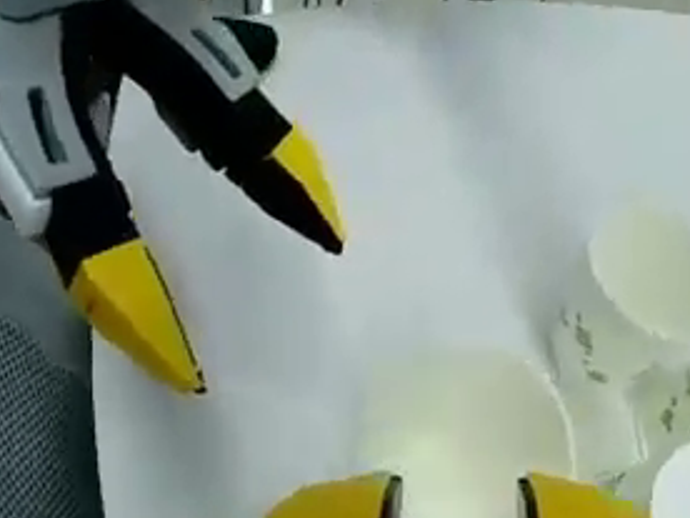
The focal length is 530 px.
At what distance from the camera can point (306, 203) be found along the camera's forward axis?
0.636ft

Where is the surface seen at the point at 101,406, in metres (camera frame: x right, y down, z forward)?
(-0.128, 0.076, 0.243)

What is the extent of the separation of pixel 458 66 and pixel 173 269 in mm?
280

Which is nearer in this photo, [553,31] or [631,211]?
[631,211]

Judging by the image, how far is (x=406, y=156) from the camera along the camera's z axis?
13.58 inches

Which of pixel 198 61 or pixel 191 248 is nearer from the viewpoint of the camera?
pixel 198 61

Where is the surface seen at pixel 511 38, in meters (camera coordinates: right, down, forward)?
(0.150, -0.207, 0.442)

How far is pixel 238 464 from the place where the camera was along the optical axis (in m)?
0.230

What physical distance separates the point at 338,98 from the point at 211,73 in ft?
0.699

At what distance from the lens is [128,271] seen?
0.130m

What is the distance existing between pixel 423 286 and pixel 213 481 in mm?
152

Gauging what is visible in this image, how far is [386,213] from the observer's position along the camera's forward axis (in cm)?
31.7

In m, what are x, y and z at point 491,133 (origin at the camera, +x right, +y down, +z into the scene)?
(0.105, -0.091, 0.362)

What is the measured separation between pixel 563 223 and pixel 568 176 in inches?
1.83

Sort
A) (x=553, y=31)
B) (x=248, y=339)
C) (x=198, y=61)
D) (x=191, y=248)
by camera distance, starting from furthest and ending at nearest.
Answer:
(x=553, y=31) → (x=191, y=248) → (x=248, y=339) → (x=198, y=61)

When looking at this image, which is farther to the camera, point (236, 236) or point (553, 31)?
point (553, 31)

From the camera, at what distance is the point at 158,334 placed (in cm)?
13.2

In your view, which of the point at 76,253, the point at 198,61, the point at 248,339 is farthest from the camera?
the point at 248,339

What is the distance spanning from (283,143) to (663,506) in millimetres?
185

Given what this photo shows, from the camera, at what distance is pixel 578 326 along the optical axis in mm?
222

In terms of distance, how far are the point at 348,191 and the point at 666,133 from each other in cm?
27.8

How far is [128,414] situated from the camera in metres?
0.242

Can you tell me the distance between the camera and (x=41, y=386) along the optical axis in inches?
9.45
